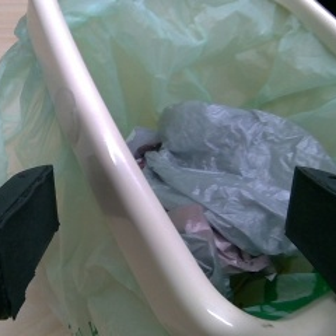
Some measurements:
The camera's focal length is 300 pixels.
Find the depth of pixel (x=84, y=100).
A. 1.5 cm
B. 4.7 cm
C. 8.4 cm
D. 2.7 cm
C
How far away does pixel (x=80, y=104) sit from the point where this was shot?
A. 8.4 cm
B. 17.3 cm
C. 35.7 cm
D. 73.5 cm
A
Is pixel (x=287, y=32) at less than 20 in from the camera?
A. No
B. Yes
B
